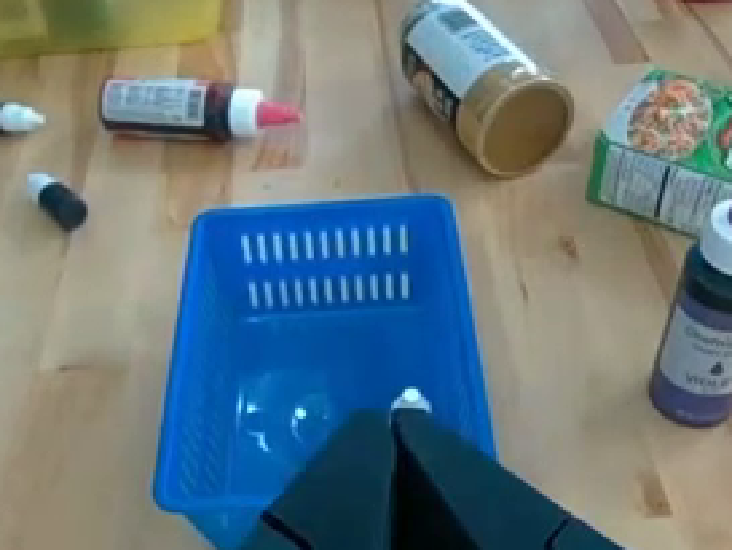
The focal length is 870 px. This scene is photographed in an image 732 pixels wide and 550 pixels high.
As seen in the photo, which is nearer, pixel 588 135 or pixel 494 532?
pixel 494 532

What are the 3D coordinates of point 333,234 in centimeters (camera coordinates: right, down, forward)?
(-1.5, -1.8, 39.0)

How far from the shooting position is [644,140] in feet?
1.425

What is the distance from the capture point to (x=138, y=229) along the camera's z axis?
1.534 feet

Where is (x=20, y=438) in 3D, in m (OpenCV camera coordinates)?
(-0.150, 0.071, 0.368)

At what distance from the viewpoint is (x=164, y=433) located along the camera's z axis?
0.974 feet

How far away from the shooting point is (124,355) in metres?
0.401

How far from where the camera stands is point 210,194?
48.7cm

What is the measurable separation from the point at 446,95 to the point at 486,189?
0.055 metres

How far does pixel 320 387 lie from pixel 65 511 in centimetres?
11.8

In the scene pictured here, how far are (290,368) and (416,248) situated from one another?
0.078 meters

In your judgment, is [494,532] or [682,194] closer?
[494,532]

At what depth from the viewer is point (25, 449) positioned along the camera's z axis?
14.33 inches

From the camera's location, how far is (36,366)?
1.308ft

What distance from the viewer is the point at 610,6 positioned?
0.621 m

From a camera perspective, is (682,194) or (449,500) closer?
(449,500)

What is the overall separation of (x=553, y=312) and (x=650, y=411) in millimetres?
66

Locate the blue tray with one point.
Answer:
(315, 352)
